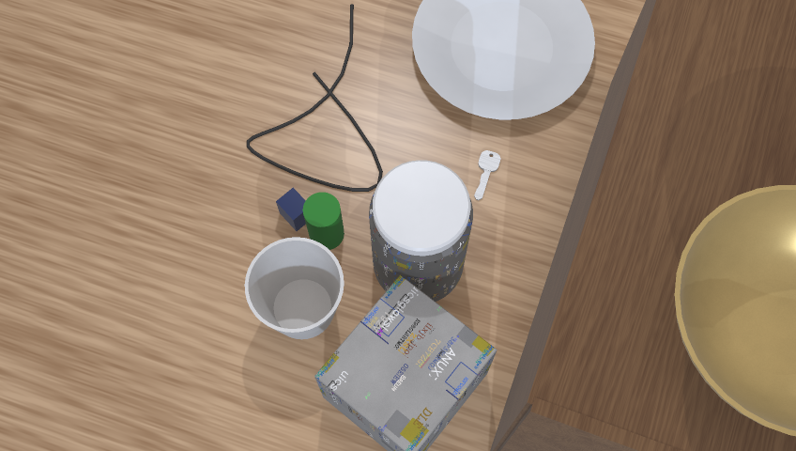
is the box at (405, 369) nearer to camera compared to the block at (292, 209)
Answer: Yes.
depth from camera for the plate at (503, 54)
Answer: 98.0 centimetres.
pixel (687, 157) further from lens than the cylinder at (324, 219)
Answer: No.
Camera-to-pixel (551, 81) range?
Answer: 96.3 centimetres.
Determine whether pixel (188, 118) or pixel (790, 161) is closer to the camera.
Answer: Pixel (790, 161).
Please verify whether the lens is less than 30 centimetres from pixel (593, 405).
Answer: No.
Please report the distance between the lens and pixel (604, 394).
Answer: 58.4 centimetres.
